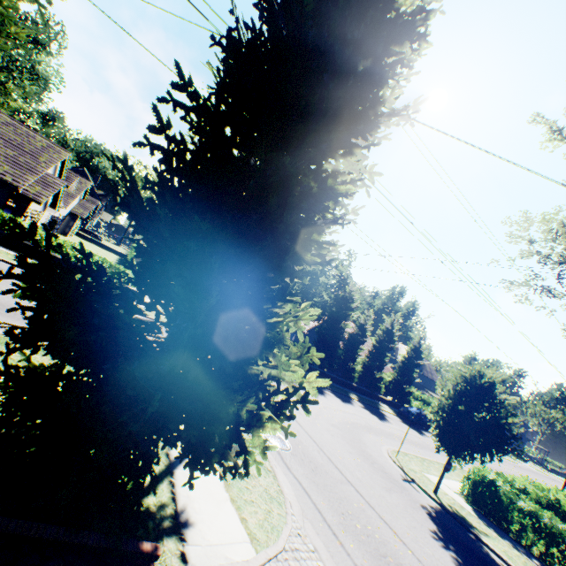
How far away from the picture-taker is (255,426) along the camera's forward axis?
3.53 m

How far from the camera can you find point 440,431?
13.5 m

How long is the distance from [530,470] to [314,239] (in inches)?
2705

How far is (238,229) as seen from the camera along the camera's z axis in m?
4.04

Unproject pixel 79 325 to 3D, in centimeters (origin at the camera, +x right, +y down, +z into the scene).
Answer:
(-265, 56, 368)

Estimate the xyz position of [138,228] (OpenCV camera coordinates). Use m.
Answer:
(-2.25, -0.84, 4.39)

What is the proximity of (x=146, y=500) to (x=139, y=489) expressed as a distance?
5.34 ft

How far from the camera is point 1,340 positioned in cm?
741

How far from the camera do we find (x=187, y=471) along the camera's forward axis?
6160 millimetres

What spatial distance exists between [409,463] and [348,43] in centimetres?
1821

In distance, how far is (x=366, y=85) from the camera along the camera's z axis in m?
4.53

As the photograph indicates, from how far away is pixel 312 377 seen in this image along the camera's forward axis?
471 cm

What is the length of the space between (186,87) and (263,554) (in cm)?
806

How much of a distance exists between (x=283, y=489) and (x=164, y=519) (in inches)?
136

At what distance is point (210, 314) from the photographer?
155 inches

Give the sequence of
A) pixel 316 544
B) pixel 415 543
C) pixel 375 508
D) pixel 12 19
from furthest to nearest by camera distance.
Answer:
pixel 375 508 → pixel 415 543 → pixel 316 544 → pixel 12 19

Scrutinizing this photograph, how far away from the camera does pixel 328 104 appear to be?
4988 millimetres

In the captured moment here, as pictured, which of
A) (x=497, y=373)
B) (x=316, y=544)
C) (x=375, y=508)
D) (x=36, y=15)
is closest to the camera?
(x=316, y=544)

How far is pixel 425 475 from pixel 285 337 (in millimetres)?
16495

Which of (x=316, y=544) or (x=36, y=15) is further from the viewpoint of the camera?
(x=36, y=15)

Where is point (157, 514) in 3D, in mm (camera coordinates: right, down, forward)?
(-2150, 3974, 4863)

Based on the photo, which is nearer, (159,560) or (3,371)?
(3,371)

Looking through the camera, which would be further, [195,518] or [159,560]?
[195,518]
